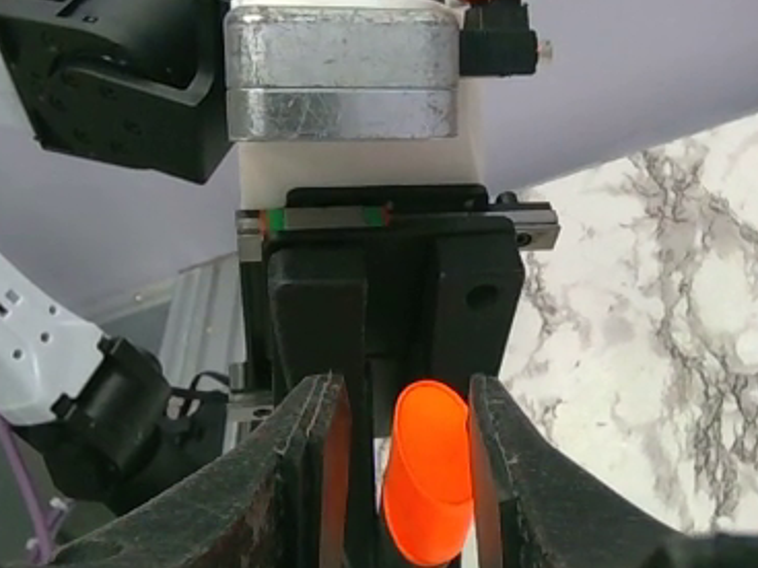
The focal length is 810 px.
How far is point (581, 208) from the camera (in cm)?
67.7
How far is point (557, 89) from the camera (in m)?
0.71
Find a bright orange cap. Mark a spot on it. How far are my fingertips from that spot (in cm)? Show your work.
Where the fingertips would meet: pixel (405, 396), depth ≈ 14.9 cm
Bright orange cap: pixel (427, 474), depth ≈ 15.0 cm
Forward = object depth - fingertip depth = 15.0 - 14.9 = 0.1 cm
Right of the fingertips ≈ 0.4 cm
Down from the fingertips ≈ 1.5 cm
Distance = √(forward² + right² + down²) = √(0.1² + 0.4² + 1.5²) = 1.6 cm
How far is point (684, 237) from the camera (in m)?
0.61
